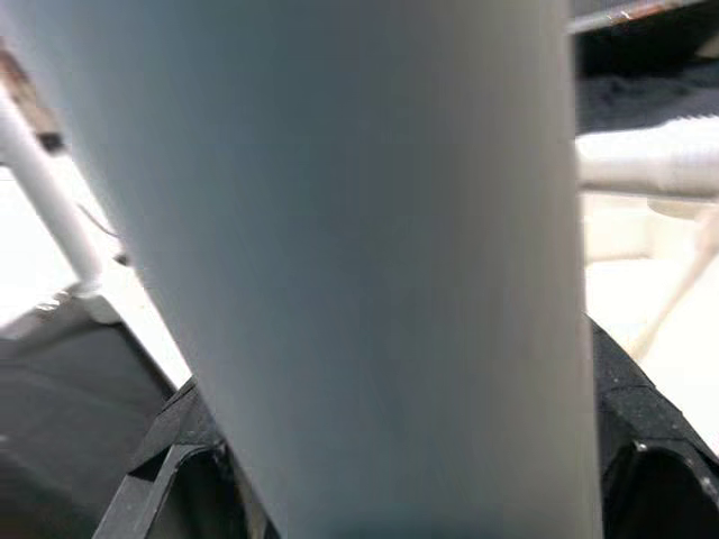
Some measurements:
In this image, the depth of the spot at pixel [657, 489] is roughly 60 mm.
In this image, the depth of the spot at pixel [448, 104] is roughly 40 mm.
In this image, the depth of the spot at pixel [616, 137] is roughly 323 mm.
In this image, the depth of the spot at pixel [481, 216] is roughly 44 mm.
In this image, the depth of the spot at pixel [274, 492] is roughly 62 mm.
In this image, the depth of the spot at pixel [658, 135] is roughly 301 mm.
